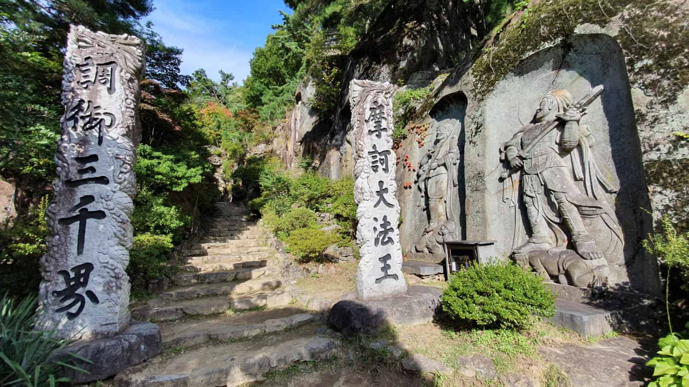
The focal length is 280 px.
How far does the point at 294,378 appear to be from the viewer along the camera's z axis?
3.36m

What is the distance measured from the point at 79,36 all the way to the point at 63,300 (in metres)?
3.46

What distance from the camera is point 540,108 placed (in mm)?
5461

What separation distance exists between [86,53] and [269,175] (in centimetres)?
779

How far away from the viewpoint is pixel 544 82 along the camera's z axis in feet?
19.1

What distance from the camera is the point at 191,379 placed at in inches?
120

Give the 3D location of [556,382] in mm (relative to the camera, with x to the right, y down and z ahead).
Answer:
(2018, 1793, 2705)

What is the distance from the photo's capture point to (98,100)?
3.81 meters

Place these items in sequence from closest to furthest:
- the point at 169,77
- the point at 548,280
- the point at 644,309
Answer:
1. the point at 644,309
2. the point at 548,280
3. the point at 169,77

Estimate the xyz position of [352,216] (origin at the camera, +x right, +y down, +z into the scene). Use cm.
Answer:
(24, 71, 862)

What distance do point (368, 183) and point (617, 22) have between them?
15.6 ft

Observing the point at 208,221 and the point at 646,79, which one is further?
the point at 208,221

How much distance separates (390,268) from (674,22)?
17.4 ft

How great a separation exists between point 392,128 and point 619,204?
152 inches

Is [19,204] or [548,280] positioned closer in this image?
[548,280]

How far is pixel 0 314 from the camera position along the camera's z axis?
9.35 feet

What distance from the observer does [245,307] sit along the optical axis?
5402mm

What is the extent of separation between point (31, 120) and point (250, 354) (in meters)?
5.05

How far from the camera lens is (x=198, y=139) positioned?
36.2ft

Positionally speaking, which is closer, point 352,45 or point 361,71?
point 361,71

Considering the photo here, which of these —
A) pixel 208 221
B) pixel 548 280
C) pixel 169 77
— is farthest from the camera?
pixel 208 221

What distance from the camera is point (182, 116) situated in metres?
9.00

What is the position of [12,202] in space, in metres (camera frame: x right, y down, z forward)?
(-7.23, 0.20, 6.20)
